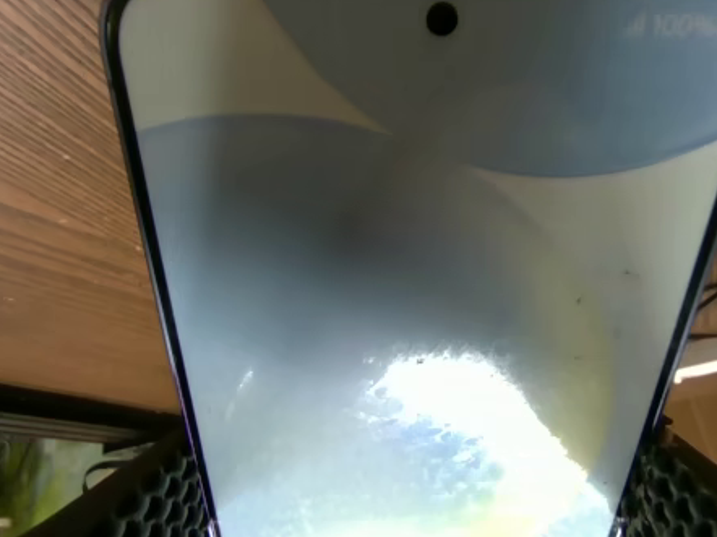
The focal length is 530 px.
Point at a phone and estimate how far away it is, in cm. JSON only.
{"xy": [433, 151], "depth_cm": 7.0}
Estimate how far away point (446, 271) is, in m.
0.079
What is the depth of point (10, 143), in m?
0.164
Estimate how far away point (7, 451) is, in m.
1.355
